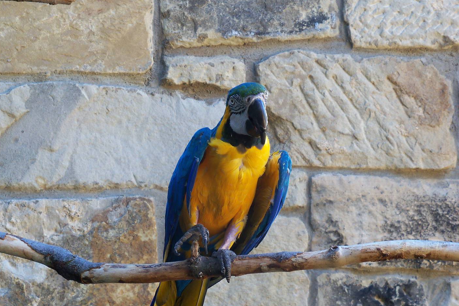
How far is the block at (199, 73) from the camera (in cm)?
296.9
